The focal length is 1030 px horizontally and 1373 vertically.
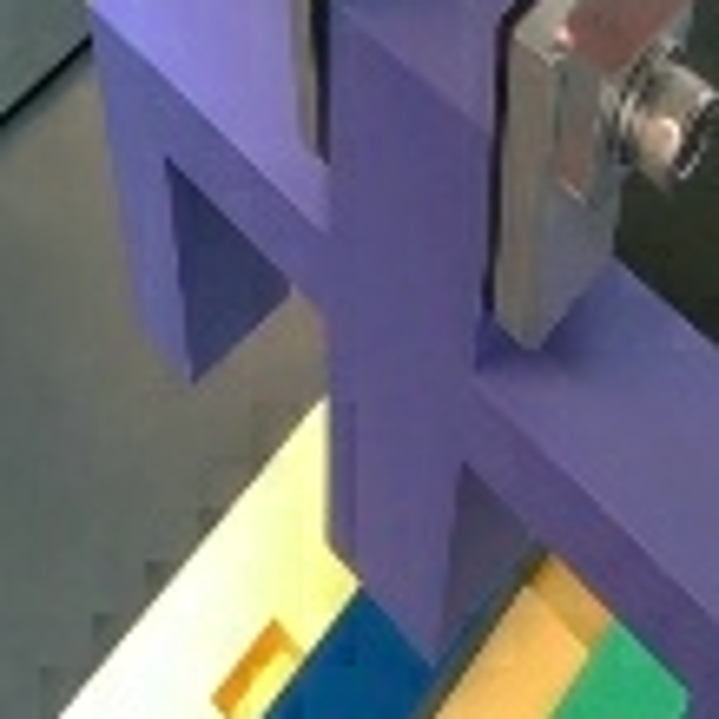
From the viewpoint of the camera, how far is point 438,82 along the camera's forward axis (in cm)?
13.0

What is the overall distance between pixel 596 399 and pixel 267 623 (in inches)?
9.78

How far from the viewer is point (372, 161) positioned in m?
0.145

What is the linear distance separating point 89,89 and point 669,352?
1.500 feet

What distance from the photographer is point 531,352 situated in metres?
0.152

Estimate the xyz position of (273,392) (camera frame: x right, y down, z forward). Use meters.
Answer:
(-0.039, 0.012, 0.478)

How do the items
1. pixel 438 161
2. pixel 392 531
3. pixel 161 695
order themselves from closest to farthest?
pixel 438 161
pixel 392 531
pixel 161 695

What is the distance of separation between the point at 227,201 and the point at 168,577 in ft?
0.926

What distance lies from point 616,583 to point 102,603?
332mm

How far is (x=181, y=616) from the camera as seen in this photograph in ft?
1.241

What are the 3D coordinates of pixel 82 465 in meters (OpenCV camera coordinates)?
(-0.124, 0.036, 0.464)

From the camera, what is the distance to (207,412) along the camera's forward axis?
0.474 metres

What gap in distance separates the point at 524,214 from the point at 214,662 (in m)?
0.275

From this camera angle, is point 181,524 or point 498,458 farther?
point 181,524

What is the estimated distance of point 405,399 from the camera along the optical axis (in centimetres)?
16.5

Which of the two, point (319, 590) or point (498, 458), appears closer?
point (498, 458)

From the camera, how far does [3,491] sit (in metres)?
0.460

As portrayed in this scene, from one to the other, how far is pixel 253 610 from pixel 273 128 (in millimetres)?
229

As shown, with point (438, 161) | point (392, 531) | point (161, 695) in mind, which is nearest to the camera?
point (438, 161)

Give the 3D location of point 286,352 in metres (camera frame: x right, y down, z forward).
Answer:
(-0.034, -0.002, 0.486)

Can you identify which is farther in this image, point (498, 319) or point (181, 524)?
point (181, 524)

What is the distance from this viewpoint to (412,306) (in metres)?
0.152

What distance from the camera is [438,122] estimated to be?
131 mm
